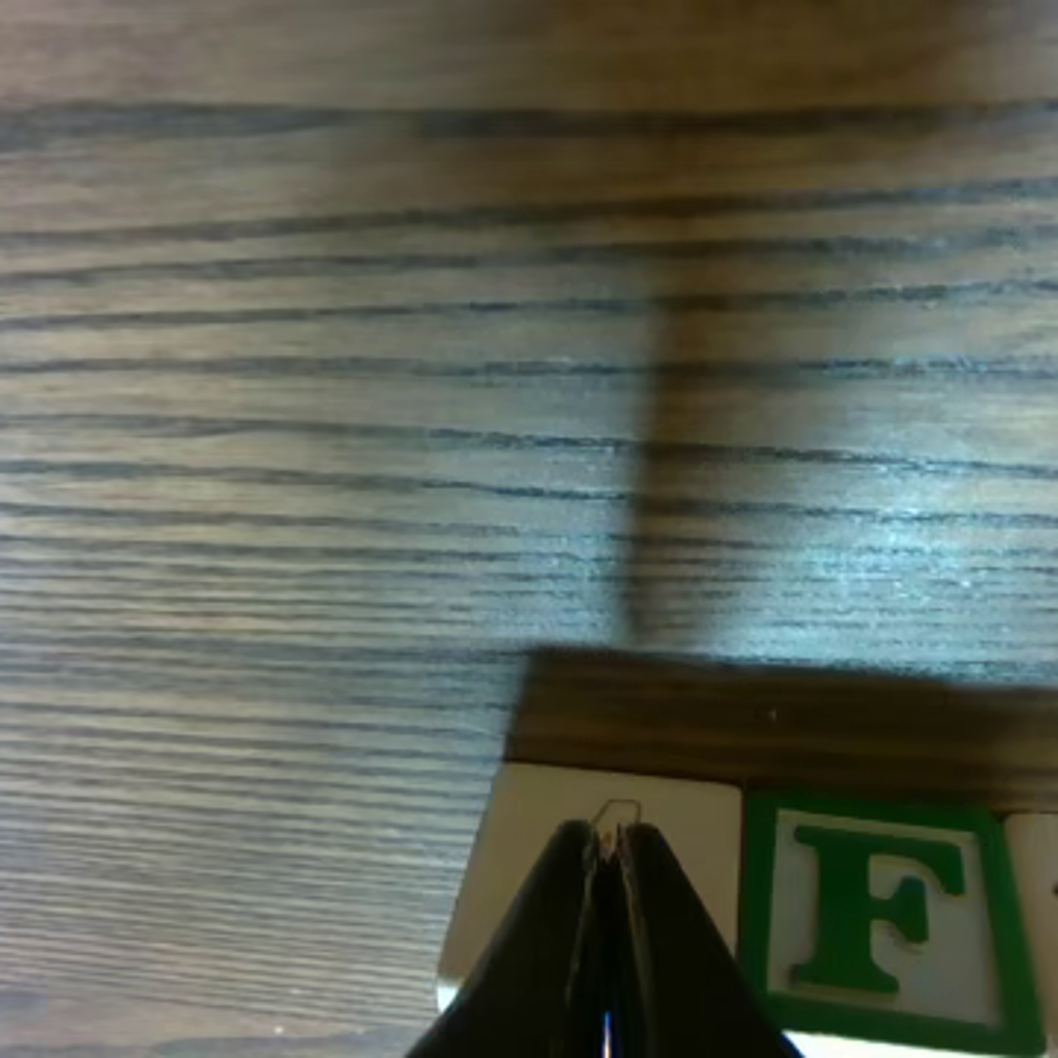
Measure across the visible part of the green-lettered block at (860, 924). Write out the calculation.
Actual size ≈ 2.9 cm
Edges: (744, 926), (1020, 922)
Apparent size = √((1020 - 744)² + (926 - 922)²) = 276 px
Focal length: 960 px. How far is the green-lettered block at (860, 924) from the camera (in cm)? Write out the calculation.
Depth = focal length × actual size / apparent size = 960 × 2.9 / 276 = 10.1 cm
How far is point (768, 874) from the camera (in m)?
0.106
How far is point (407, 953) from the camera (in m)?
0.151
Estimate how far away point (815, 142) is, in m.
0.073
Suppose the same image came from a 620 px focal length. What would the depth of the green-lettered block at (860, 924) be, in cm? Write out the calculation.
Depth = focal length × actual size / apparent size = 620 × 2.9 / 276 = 6.5 cm
